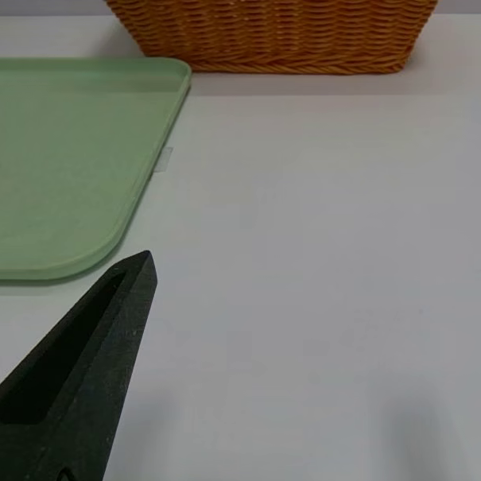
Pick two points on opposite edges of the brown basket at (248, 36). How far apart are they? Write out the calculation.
True size ≈ 23.2 cm
Edges: (133, 36), (416, 36)
Apparent size = 416 - 133 = 283 px
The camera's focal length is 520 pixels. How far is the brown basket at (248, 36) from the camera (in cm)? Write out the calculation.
Distance = focal length × true size / apparent size = 520 × 23.2 / 283 = 42.6 cm
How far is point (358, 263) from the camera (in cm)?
27.1
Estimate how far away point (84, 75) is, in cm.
44.1
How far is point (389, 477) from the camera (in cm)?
18.4
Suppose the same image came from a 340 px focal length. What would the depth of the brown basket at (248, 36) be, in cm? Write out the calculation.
Distance = focal length × true size / apparent size = 340 × 23.2 / 283 = 27.9 cm
